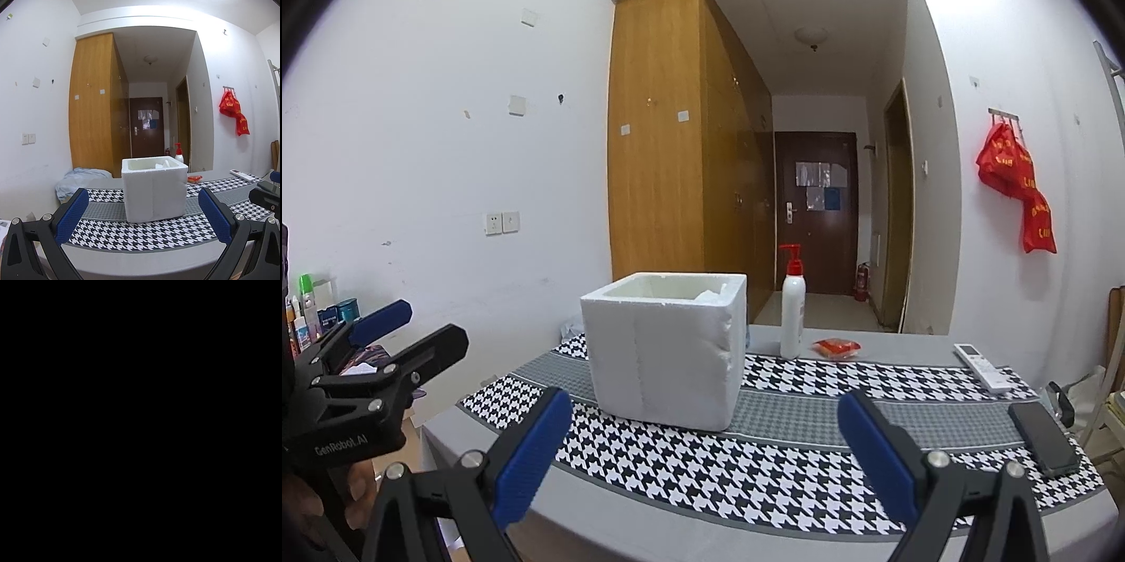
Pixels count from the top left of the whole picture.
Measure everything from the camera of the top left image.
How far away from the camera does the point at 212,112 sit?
4.809 feet

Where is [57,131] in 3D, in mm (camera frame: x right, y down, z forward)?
(-948, -112, 1323)

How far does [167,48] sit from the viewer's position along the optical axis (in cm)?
201.7

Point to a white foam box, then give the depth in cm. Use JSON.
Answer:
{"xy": [153, 189], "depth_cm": 32.3}

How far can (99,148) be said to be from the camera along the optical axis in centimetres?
160.4

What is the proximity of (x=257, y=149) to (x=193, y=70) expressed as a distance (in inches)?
64.56

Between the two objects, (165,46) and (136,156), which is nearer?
(165,46)

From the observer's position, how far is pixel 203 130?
5.776 ft

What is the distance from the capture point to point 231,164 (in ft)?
4.833

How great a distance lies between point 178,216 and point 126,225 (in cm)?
16.0

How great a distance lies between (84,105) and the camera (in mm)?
1570

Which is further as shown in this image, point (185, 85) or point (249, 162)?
point (185, 85)

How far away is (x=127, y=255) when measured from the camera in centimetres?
20.5

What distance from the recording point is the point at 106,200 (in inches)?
18.66

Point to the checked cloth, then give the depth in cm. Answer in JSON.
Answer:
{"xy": [133, 235], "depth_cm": 27.9}

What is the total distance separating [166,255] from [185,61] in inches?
108.26

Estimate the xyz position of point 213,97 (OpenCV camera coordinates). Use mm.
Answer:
(918, -545, 1433)

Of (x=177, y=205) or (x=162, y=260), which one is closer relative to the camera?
(x=162, y=260)

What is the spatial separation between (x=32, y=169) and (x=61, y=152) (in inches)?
20.57
